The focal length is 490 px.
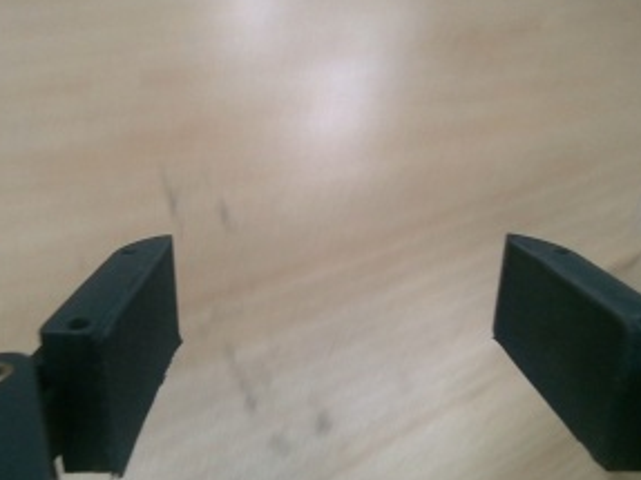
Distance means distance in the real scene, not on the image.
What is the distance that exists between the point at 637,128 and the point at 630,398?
1.019 ft

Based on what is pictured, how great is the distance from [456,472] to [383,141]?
0.172 m

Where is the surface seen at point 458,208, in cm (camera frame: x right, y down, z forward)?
(6.9, -1.6, 25.0)

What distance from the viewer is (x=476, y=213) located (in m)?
0.249

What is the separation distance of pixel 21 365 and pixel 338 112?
246mm

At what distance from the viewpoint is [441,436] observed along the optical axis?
17.4cm

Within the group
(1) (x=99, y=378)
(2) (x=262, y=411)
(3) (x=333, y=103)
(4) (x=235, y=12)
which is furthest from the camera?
(4) (x=235, y=12)

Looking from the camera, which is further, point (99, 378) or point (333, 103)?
point (333, 103)

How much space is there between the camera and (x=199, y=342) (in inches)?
7.14

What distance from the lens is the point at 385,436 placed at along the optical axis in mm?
171

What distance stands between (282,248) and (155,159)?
83 millimetres

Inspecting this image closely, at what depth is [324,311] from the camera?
0.199 meters

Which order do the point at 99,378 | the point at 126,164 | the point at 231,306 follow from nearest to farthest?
the point at 99,378
the point at 231,306
the point at 126,164

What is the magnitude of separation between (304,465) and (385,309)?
0.071 meters

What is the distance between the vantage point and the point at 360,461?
0.538 ft

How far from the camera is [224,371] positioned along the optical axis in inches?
6.93

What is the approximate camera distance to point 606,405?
2.94 inches

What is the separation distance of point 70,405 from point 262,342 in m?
0.121

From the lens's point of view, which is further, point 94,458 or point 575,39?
point 575,39

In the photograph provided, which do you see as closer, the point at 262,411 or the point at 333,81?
the point at 262,411

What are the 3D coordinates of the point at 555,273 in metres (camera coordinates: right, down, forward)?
(0.041, 0.006, 0.087)

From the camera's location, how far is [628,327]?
0.232 ft

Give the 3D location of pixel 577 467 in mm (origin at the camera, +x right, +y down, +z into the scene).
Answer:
(90, 80, 175)
